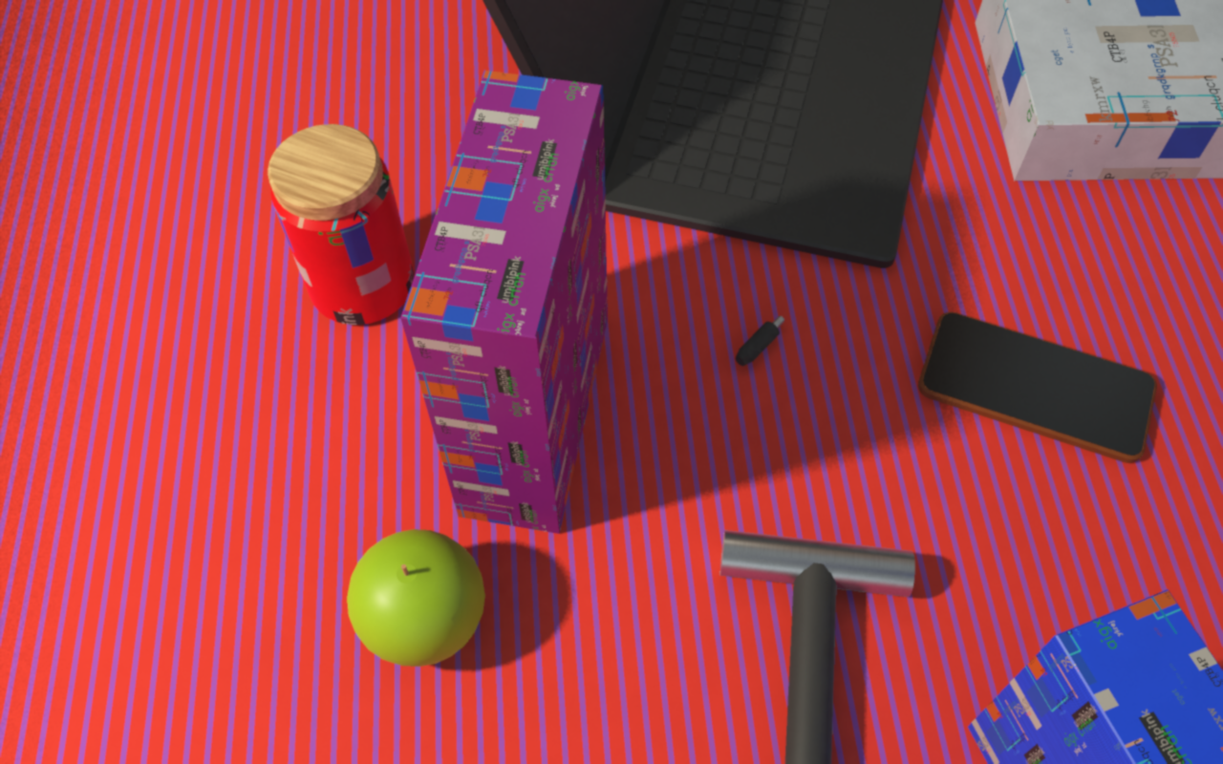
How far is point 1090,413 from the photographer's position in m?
0.741

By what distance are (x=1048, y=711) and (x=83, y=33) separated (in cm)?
86.6

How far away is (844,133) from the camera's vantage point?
0.862 m

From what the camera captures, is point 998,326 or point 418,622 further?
point 998,326

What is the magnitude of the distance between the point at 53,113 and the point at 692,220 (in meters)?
0.502

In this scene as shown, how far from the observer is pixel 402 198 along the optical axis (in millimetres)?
849

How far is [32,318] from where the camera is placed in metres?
0.796

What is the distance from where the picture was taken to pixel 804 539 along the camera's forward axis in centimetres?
68.5

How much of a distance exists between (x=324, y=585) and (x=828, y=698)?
0.301m

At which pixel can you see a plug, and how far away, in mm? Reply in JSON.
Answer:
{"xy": [759, 341], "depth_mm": 767}

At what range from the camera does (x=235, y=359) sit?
2.551 ft

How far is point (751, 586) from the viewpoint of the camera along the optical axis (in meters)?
0.691

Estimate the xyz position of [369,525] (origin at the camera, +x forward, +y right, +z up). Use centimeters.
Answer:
(71.4, -14.9, -8.8)

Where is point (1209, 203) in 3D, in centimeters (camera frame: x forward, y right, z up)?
(84.0, 43.2, 12.9)

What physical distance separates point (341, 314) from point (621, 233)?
0.671 feet

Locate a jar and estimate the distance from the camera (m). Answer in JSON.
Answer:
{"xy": [342, 222], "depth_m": 0.699}

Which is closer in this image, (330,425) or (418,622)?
(418,622)

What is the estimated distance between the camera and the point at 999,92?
88.0 centimetres

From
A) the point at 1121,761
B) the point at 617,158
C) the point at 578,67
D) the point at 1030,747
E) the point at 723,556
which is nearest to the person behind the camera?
the point at 1121,761
